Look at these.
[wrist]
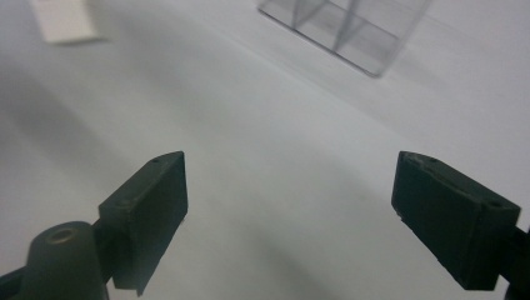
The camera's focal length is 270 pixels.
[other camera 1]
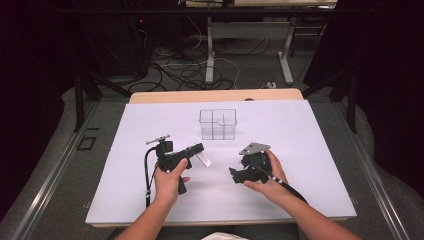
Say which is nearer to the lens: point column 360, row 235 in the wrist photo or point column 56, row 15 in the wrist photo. point column 360, row 235 in the wrist photo
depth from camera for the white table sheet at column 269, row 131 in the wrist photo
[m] 0.187
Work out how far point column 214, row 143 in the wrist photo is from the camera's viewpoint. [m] 0.180
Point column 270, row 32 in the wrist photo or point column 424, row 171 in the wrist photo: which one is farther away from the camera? point column 270, row 32 in the wrist photo
